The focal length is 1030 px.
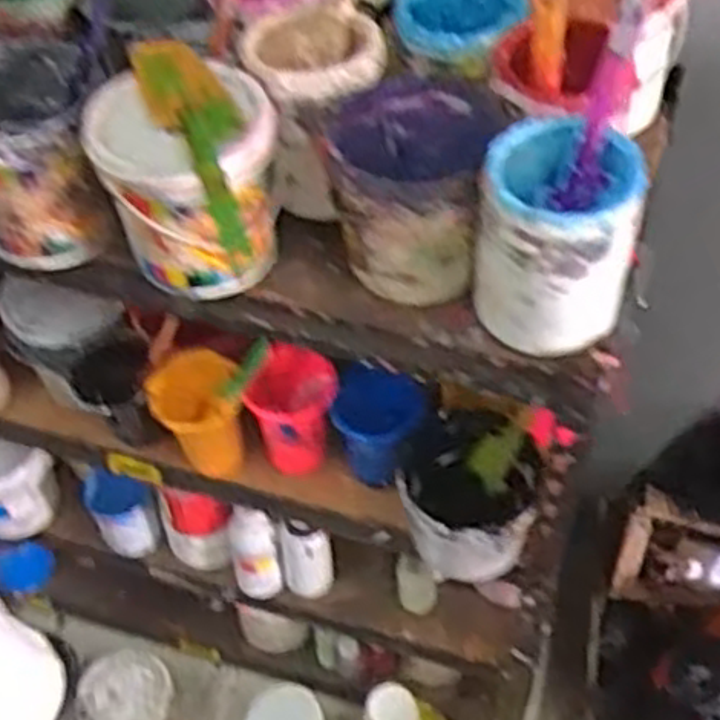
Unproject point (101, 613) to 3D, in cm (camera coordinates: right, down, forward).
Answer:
(-36.8, 36.2, 147.7)

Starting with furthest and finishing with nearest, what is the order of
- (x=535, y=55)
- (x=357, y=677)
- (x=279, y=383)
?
(x=357, y=677) > (x=279, y=383) > (x=535, y=55)

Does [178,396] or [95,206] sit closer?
[95,206]

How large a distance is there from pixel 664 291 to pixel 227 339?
1.879ft

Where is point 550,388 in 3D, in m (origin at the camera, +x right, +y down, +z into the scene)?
(0.139, 0.021, 0.744)

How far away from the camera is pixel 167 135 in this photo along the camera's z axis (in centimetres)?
72.1

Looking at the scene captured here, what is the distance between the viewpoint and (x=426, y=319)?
76.7 cm

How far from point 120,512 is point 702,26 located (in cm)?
82.4

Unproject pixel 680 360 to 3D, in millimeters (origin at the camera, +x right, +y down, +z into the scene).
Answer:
(415, 1, 1311)

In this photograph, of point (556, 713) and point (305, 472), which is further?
point (556, 713)

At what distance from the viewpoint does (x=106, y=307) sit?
3.393 ft

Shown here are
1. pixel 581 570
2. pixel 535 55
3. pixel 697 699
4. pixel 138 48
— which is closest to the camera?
pixel 535 55

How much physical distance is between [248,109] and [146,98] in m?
0.073

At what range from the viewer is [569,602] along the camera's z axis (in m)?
1.501

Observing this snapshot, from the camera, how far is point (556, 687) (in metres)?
1.461

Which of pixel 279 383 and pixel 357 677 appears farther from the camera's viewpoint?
pixel 357 677

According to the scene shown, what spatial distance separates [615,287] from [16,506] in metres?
0.842

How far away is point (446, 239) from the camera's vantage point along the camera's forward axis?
0.725 meters

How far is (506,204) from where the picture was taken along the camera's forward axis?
2.126ft

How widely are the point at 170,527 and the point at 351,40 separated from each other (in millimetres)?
650

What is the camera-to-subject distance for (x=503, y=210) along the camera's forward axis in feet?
2.138

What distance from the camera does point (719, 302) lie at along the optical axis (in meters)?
1.231

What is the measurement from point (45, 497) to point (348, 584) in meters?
0.390
